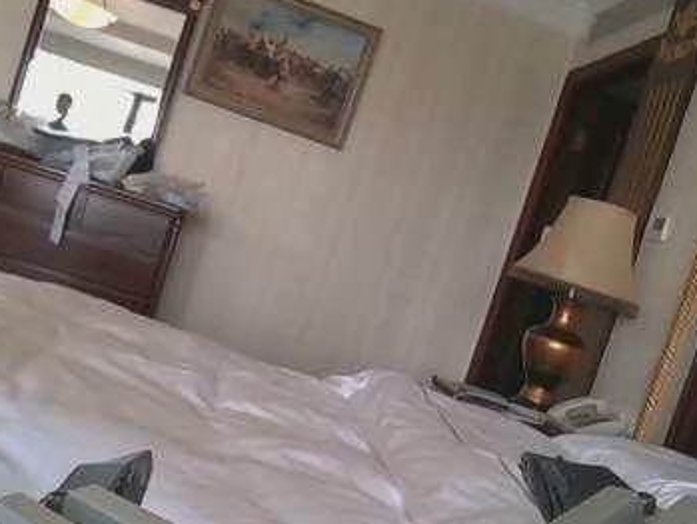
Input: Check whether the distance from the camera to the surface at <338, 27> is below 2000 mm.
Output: Nope.
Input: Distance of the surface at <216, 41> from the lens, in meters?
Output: Around 3.732 m.
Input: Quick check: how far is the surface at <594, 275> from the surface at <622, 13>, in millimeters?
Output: Around 1664 mm.
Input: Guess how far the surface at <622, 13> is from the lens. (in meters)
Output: Around 3.643 m.
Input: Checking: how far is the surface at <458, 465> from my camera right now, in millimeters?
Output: Around 1107 mm.
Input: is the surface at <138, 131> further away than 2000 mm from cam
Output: Yep.
